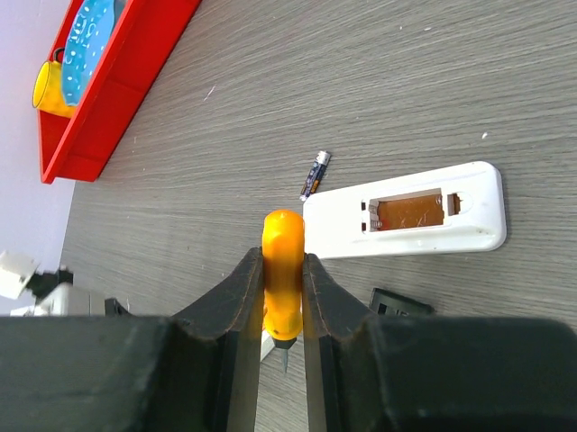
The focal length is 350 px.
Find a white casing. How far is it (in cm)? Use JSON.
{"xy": [334, 215], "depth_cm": 24.3}
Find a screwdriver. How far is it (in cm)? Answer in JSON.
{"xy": [283, 233], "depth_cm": 12.2}
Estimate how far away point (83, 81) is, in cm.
58.1
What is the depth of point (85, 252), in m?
0.59
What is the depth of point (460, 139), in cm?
21.4
